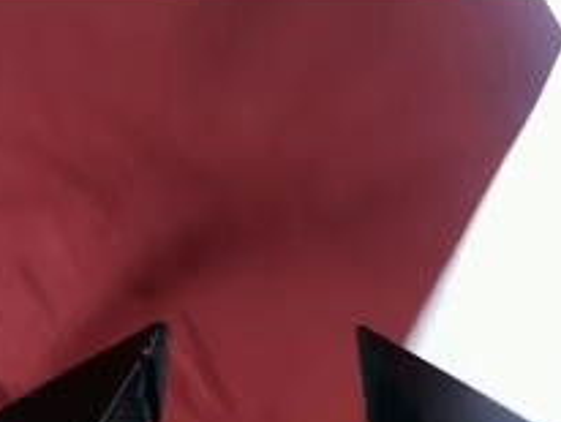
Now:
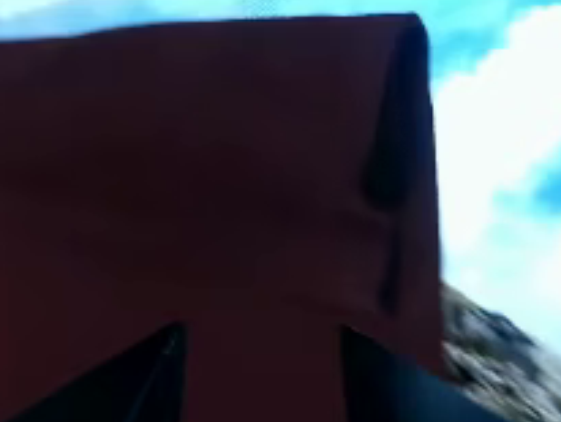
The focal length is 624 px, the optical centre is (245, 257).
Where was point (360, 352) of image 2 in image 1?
on the gripper
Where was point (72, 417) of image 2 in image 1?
on the gripper
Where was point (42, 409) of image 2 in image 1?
on the gripper
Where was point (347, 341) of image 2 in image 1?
on the gripper
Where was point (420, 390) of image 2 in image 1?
on the gripper
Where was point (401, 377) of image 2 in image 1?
on the gripper
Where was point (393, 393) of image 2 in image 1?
on the gripper
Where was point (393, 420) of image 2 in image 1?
on the gripper
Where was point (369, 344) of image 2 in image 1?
on the gripper
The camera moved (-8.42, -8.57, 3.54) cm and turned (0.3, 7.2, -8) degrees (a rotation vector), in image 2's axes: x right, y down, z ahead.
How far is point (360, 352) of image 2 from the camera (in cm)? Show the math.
Match in image 1: it moves with the camera, so can't triangulate
Depth by eye ≈ 14.3 cm
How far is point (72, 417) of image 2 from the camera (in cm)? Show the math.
Match in image 1: it moves with the camera, so can't triangulate
Depth by eye ≈ 10.8 cm
